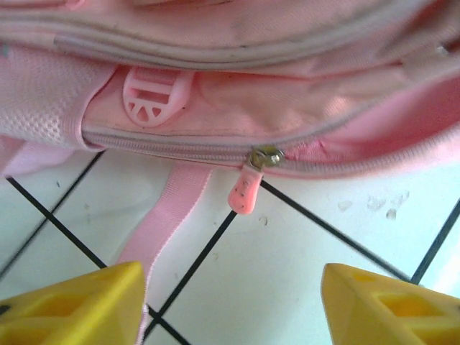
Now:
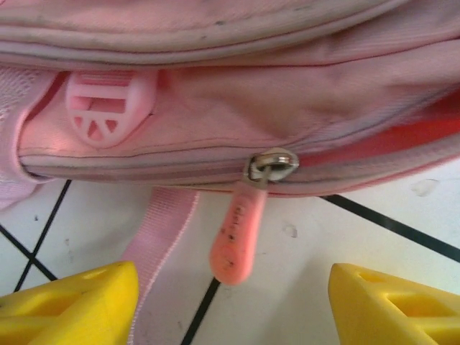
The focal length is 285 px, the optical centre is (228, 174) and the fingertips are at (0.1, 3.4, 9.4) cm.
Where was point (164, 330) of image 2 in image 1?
[163, 280]
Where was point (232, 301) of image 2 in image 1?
[218, 261]
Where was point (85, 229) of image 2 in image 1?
[105, 197]
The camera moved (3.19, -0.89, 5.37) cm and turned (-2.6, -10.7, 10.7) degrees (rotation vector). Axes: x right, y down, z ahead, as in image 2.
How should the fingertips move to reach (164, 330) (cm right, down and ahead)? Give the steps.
Match in image 1: (163, 280)
Lens distortion: small
With the camera's turn undone = (163, 280) rotated by (2.6, 10.7, -10.7) degrees = (236, 269)
Parallax in x = 236 - 164 = 72 px
Pixels from centre = 236 - 228 = 8 px
Depth = (focal length * move right - pixels from centre * move ahead) / parallax = (285 * 3.19 - 8 * 5.37) / 72 = (909.15 - 42.96) / 72 = 866.19 / 72 = 12.0 cm
Right of the camera = (x - centre x) * depth / focal length = (164 - 228) * 12.0 / 285 = -2.7 cm
Down from the camera = (y - centre y) * depth / focal length = (330 - 174) * 12.0 / 285 = 6.6 cm
From the fingertips = (right, down, depth) - fingertips = (-2.7, 6.6, 12.0) - (0.1, 3.4, 9.4) = (-2.8, 3.2, 2.6) cm
Would the fingertips close on that exact spot? no
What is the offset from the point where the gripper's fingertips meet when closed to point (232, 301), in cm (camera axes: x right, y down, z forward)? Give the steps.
Match in image 1: (218, 261)
Lens distortion: small
With the camera's turn undone = (218, 261) rotated by (2.6, 10.7, -10.7) degrees = (286, 244)
Parallax in y = 244 - 301 = -57 px
Pixels from centre = 244 - 174 = 70 px
Depth = (focal length * move down - pixels from centre * move ahead) / parallax = (285 * (-0.89) - 70 * 5.37) / (-57) = (-253.65 - 375.9) / (-57) = -629.55 / (-57) = 11.0 cm
Right of the camera = (x - centre x) * depth / focal length = (232 - 228) * 11.0 / 285 = 0.2 cm
Down from the camera = (y - centre y) * depth / focal length = (301 - 174) * 11.0 / 285 = 4.9 cm
From the fingertips = (right, down, depth) - fingertips = (0.2, 4.9, 11.0) - (0.1, 3.4, 9.4) = (0.1, 1.5, 1.6) cm
Would the fingertips close on that exact spot? no
